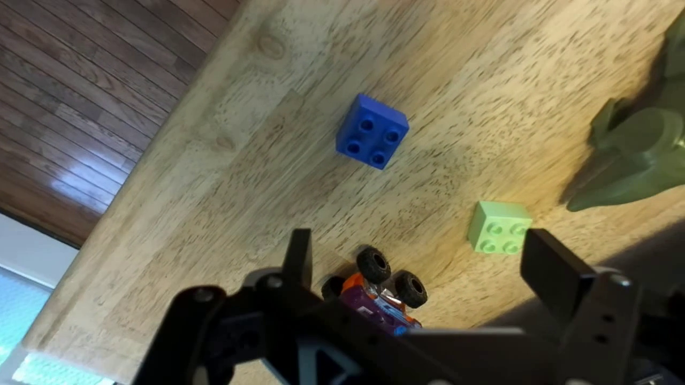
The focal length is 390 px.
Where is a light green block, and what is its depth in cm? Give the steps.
Position in the image: (503, 221)
Edges: (498, 253), (502, 202)
Apparent size = sqrt((502 - 498)^2 + (253 - 202)^2) = 51 px
Physical size: about 3.5 cm
Depth = focal length * physical size / apparent size = 390 * 3.5 / 51 = 26.8 cm
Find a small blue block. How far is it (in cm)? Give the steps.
Position in the image: (374, 129)
Edges: (358, 159), (386, 105)
Apparent size = sqrt((386 - 358)^2 + (159 - 105)^2) = 61 px
Physical size: about 3.5 cm
Depth = focal length * physical size / apparent size = 390 * 3.5 / 61 = 22.4 cm
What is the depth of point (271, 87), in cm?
22.7
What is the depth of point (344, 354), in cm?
8.1
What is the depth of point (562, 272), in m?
0.131
